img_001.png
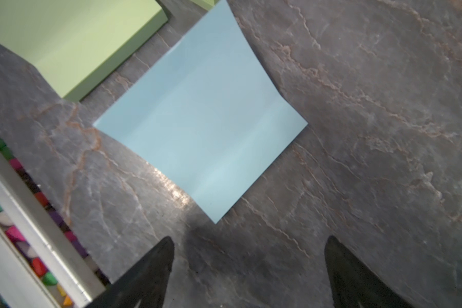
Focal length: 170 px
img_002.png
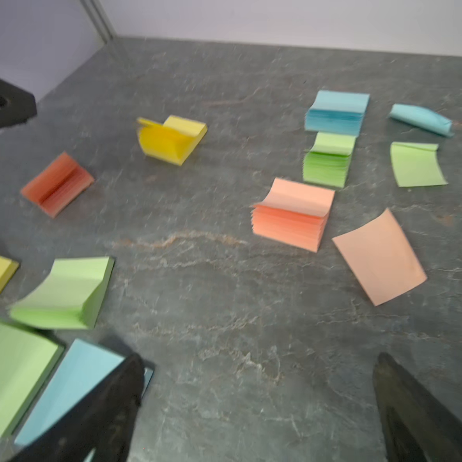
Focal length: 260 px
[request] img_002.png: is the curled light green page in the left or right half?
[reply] Left
